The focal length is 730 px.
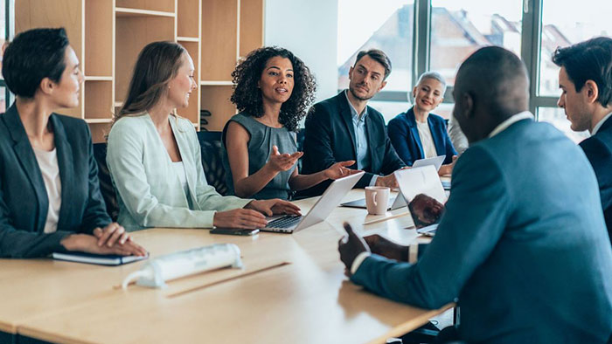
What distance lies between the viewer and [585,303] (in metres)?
1.64

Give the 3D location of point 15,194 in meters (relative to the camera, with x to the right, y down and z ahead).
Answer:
(-0.81, 0.06, 2.06)

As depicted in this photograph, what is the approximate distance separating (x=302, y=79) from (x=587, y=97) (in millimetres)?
1577

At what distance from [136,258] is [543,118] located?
189 inches

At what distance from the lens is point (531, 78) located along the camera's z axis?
19.8 ft

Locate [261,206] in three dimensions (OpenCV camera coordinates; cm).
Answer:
(-16, 13, 267)

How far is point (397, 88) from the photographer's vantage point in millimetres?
6766

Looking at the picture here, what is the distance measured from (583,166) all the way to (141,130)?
1556mm

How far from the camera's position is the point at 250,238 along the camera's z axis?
2.29m

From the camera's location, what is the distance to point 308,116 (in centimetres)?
406

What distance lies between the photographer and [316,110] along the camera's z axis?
4.06 metres

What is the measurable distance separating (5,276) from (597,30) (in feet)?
16.9

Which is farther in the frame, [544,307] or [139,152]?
[139,152]

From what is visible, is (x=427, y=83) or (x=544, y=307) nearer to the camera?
(x=544, y=307)

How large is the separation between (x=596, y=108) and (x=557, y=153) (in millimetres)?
976

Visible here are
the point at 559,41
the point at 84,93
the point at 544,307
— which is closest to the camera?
the point at 544,307

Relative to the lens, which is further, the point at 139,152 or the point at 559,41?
the point at 559,41

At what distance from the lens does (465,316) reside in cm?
164

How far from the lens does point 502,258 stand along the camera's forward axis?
5.18ft

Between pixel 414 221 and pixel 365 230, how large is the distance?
0.17m

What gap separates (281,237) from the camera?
232 centimetres

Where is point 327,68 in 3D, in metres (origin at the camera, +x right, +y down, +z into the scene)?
(0.19, -0.91, 6.46)

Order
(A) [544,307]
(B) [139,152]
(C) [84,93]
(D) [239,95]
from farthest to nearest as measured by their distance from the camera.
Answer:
(C) [84,93] > (D) [239,95] > (B) [139,152] > (A) [544,307]
